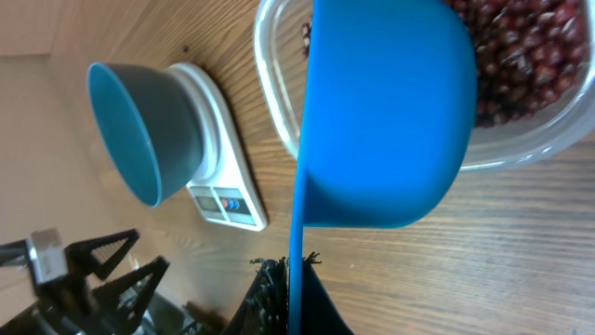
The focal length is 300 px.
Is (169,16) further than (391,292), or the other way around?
(169,16)

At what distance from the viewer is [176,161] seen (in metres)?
0.31

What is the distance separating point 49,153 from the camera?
92.2 centimetres

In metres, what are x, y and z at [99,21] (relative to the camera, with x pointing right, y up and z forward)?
(-0.349, 0.258, 0.534)

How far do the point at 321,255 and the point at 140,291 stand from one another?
209 mm

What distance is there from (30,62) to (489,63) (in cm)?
117.0

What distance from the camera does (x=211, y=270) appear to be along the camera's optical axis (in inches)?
22.36

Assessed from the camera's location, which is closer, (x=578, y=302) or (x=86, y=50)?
(x=578, y=302)

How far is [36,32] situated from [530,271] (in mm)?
1035

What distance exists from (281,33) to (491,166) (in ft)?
0.44

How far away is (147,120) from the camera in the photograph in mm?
276

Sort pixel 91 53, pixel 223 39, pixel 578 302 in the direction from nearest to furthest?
1. pixel 578 302
2. pixel 223 39
3. pixel 91 53

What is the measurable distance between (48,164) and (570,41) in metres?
1.18

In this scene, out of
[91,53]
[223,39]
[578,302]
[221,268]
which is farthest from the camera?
[91,53]

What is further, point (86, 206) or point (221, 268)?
point (86, 206)

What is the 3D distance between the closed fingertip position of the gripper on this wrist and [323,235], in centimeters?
22.7

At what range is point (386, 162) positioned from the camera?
10.0 centimetres

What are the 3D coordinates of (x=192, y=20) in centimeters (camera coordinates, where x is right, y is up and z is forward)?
(-11.7, 16.7, 34.3)

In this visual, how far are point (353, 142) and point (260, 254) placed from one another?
1.157 ft

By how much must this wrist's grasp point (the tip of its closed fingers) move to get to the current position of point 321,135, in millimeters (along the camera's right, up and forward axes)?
(9, 45, 3)

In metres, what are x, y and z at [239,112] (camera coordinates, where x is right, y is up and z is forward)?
(-0.063, 0.061, 0.342)

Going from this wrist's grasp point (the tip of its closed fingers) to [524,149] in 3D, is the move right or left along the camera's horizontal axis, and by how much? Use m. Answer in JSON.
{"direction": "right", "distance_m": 0.085}

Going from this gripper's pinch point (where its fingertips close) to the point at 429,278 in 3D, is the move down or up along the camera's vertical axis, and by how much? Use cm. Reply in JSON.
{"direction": "down", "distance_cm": 5.7}

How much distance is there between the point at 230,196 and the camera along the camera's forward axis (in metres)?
0.39

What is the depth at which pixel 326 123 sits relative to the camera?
3.87 inches

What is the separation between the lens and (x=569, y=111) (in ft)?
0.34

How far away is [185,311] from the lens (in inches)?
29.21
